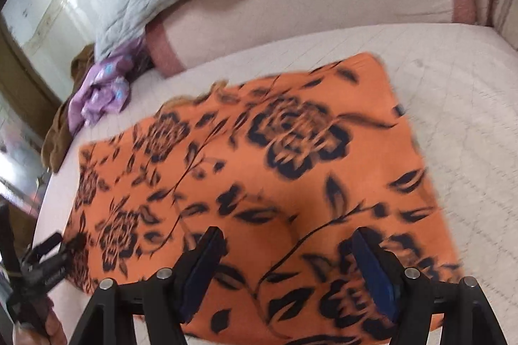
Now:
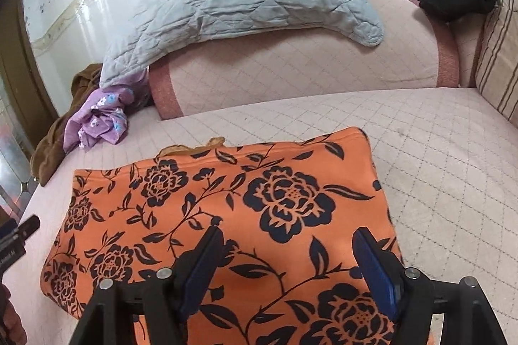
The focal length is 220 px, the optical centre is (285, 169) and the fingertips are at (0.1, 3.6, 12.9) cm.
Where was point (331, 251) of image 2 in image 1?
[350, 189]
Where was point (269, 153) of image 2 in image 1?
[274, 85]
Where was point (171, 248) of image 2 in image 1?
[174, 202]
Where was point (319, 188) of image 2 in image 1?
[333, 118]
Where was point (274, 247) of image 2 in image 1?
[282, 186]
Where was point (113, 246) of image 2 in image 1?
[119, 213]
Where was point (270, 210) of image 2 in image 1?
[276, 145]
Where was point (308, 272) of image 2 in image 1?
[324, 215]
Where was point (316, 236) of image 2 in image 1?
[331, 171]
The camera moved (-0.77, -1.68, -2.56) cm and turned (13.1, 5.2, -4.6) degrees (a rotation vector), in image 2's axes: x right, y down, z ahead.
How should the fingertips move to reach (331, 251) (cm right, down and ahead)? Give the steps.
Match in image 1: (350, 189)
Lens distortion: small
With the camera's turn undone = (350, 189) rotated by (-13.1, -5.2, 4.6) degrees = (328, 245)
Disparity in y = 245 - 251 = -6 px, too small to triangulate
Depth by eye ≈ 16.6 cm
Right of the camera ≈ 3.7 cm
Down from the camera ≈ 6.7 cm
From the fingertips = (right, down, depth) - fingertips = (3.7, 6.7, 16.6) - (0.1, 3.6, 12.9) = (3.6, 3.1, 3.7) cm
Would closing now pinch that exact spot? no
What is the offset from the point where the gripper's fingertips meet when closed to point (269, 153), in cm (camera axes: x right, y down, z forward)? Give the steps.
Match in image 1: (274, 85)
Lens distortion: too large to triangulate
Depth by eye ≈ 25.0 cm
Right of the camera = (x - centre x) · depth / focal length = (269 - 285) · 25.0 / 220 = -1.8 cm
Down from the camera = (y - centre y) · depth / focal length = (153 - 169) · 25.0 / 220 = -1.8 cm
From the fingertips = (right, down, depth) - fingertips = (-1.8, -1.8, 25.0) - (0.1, 3.6, 12.9) = (-1.9, -5.4, 12.1) cm
Would closing now pinch that exact spot? no
